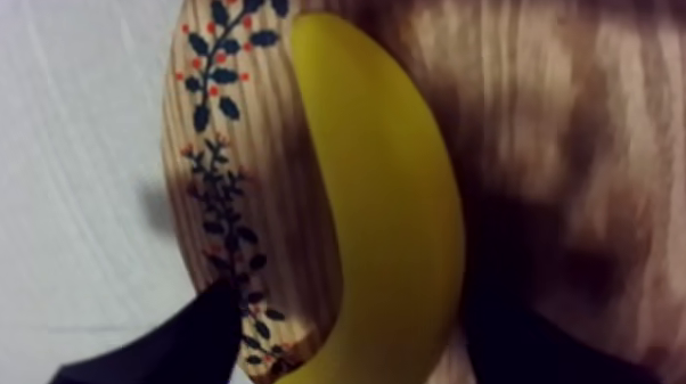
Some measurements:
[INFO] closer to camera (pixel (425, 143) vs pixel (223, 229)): pixel (425, 143)
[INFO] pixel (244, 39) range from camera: 4.4 inches
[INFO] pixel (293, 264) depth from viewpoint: 5.5 inches
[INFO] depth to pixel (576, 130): 4.1 inches
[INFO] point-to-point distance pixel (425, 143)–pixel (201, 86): 2.6 inches
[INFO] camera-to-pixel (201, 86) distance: 4.7 inches
